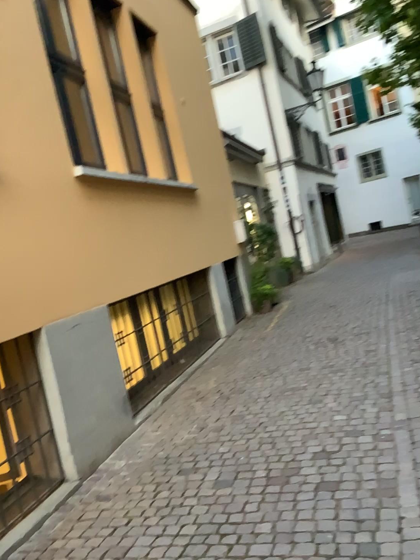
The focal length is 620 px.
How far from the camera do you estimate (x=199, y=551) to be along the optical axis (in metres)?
2.79

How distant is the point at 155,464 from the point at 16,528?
3.26 feet

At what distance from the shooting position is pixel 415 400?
166 inches

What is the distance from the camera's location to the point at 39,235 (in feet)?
13.6

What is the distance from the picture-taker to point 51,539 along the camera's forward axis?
3.20 m

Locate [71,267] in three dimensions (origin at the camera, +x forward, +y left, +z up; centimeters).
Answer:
(449, 101, 9)

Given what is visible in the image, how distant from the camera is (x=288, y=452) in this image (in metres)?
3.78

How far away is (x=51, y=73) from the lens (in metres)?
4.80

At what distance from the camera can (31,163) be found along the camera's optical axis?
421 centimetres

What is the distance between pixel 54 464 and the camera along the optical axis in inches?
156

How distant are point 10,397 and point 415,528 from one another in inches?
94.5

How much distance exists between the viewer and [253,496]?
10.7ft

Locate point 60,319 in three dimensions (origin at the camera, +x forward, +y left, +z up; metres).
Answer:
(4.19, 1.02, -0.27)

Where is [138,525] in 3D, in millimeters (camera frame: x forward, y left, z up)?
(3185, 369, -1258)

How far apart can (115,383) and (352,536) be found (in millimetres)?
2561

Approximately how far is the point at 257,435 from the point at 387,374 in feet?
4.42
